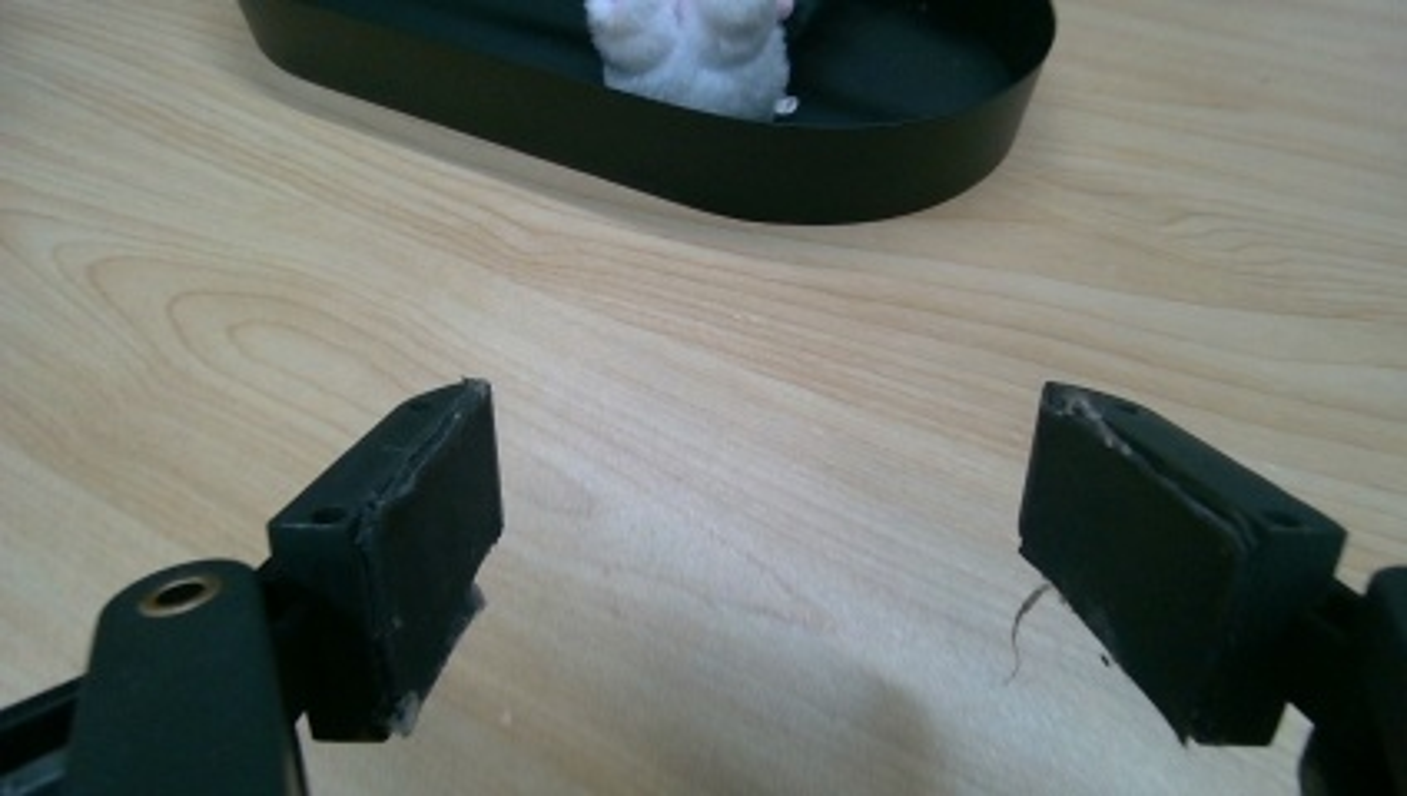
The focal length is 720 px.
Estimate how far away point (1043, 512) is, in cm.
9.2
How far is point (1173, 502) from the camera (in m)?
0.071
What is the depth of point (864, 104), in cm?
23.5
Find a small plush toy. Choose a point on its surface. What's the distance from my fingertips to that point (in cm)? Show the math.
Where the fingertips would meet: at (759, 439), depth ≈ 11.2 cm
Small plush toy: at (691, 51), depth ≈ 18.7 cm
Ahead = object depth − fingertip depth = 18.7 − 11.2 = 7.5 cm
Right of the fingertips ≈ -1.2 cm
Down from the fingertips ≈ -9.6 cm
Straight-line distance = √(ahead² + right² + down²) = √(7.5² + (-1.2)² + (-9.6)²) = 12.2 cm
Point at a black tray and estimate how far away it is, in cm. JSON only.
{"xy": [917, 71], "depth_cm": 24.8}
